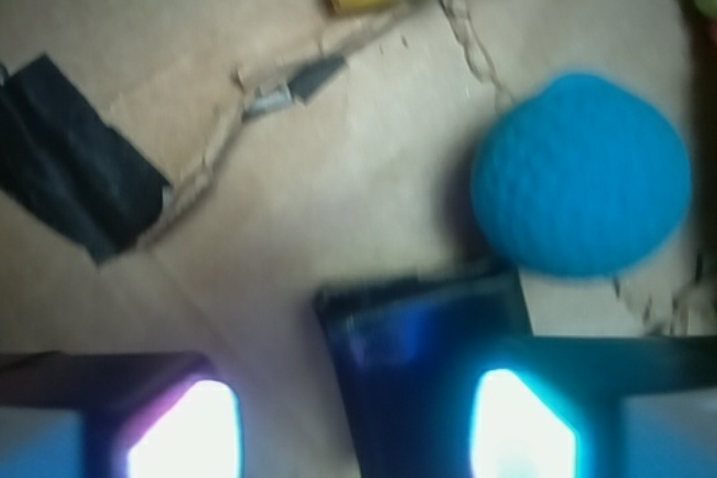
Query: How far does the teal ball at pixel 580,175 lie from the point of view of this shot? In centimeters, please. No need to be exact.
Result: Roughly 8 cm.
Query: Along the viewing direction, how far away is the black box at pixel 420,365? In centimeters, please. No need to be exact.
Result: I'd say 9 cm.
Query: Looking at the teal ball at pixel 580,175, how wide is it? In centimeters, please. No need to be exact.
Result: Approximately 4 cm.
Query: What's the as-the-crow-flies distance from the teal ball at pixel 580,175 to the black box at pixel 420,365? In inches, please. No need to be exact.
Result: Somewhere around 2 in.
